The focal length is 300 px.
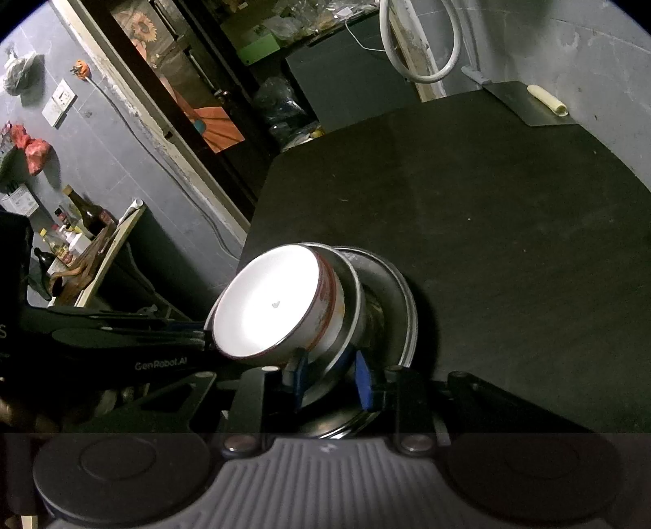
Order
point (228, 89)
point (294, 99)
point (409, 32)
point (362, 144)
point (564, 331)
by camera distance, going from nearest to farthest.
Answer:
point (564, 331) < point (362, 144) < point (409, 32) < point (228, 89) < point (294, 99)

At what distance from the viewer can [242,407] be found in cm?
7.1

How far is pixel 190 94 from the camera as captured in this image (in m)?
1.27

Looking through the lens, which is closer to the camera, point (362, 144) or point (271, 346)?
point (271, 346)

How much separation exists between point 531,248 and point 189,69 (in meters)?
1.67

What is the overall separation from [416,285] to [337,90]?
1007 mm

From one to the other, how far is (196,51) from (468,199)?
61.06 inches

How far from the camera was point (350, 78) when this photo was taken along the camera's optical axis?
0.91 m

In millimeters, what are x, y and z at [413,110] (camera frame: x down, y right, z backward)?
(-285, 137, -429)

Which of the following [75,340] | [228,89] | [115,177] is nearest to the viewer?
[75,340]

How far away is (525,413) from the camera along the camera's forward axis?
6.0 centimetres

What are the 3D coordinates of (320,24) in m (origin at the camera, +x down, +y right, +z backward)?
(-1.052, -0.046, -0.893)

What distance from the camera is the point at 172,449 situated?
0.05m

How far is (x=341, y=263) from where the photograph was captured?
0.17 meters

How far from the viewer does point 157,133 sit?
69.8 centimetres

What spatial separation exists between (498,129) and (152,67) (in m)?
1.76

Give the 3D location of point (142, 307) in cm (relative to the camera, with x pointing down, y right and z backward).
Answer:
(10.4, -78.8, -108.0)

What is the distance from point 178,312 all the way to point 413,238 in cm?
115.3

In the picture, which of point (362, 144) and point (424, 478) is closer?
point (424, 478)

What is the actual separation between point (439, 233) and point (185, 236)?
38.53 inches

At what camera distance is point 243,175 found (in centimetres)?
168.4

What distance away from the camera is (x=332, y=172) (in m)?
0.41

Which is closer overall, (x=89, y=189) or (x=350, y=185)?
(x=350, y=185)
